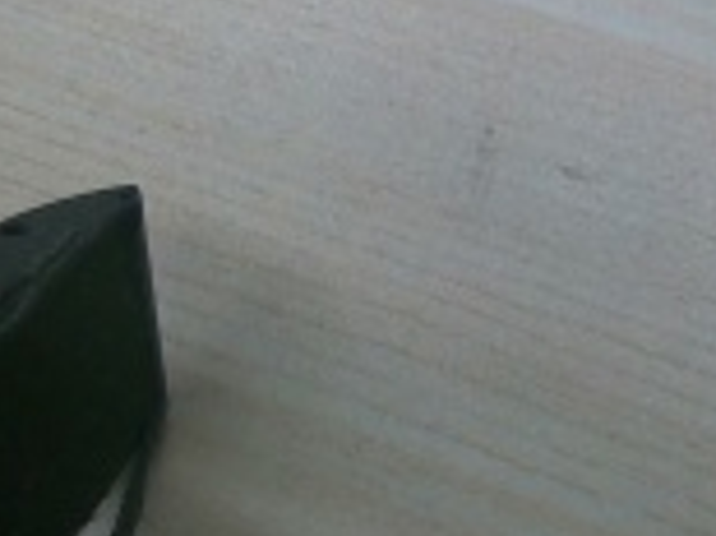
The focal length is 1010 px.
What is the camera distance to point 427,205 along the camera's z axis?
0.357 feet

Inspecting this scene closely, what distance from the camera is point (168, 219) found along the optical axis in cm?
11.3

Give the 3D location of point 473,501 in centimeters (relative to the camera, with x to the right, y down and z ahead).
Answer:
(1.1, 2.2, 9.7)

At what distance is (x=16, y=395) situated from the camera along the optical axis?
0.072m

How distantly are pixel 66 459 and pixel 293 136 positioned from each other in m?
0.047

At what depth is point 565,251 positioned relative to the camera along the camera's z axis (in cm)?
10.4

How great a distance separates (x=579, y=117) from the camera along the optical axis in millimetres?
109

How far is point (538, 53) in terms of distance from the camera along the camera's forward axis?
113mm

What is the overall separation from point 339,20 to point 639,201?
42 mm

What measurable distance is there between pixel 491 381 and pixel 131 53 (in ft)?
0.189

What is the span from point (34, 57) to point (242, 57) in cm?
2.4

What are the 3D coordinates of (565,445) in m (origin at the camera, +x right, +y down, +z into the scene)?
(0.020, 0.017, 0.097)

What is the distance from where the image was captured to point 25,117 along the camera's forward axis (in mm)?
121

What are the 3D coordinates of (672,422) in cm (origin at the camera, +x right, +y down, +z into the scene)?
(3.1, 1.5, 9.6)

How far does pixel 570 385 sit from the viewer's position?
0.099 m

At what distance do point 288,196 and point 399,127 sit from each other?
1.4cm

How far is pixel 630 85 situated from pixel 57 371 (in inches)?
2.65

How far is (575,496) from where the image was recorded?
9.6 centimetres
